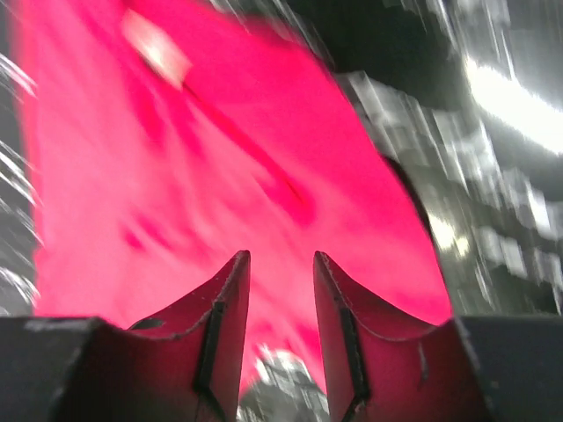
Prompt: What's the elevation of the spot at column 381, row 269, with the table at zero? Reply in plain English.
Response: Its height is 0.0 inches.

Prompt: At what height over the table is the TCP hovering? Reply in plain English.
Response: I'd estimate 3.8 inches.

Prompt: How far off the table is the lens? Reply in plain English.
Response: The camera is at 8.0 inches.

